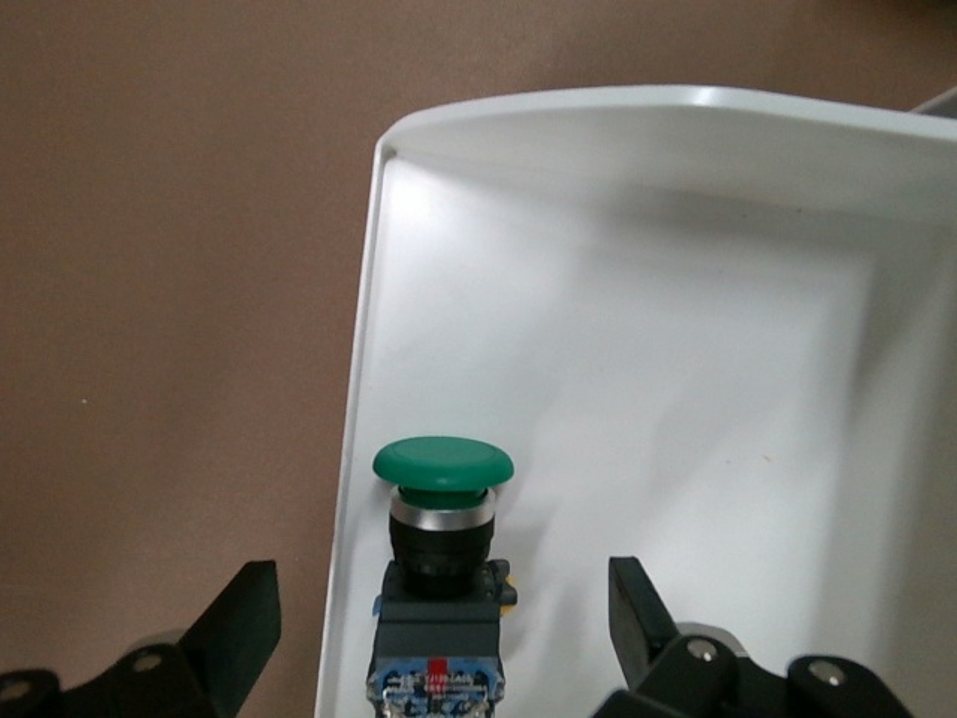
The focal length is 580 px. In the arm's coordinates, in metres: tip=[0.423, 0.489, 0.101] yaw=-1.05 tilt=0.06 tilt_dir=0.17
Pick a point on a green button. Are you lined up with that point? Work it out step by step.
Green button: at (440, 471)
Spot straight below the gripper: (443, 572)
Error right in the picture ≈ 0.000 m
Error up in the picture ≈ 0.032 m
Picture right, in the arm's axes = (cos(yaw), sin(yaw)) = (cos(-1.05), sin(-1.05)) = (0.498, -0.867)
Picture up, in the arm's axes = (-sin(yaw), cos(yaw)) = (0.867, 0.498)
Move = error right × picture right + error up × picture up = 0.000 × (0.498, -0.867) + 0.032 × (0.867, 0.498) = (0.028, 0.016) m
New position = tip + move = (0.423, 0.489) + (0.028, 0.016) = (0.451, 0.505) m
Length of the move = √(0.028² + 0.016²) = 0.032 m
Lined up (within 0.02 m)? 0.032 ≥ 0.02, so no
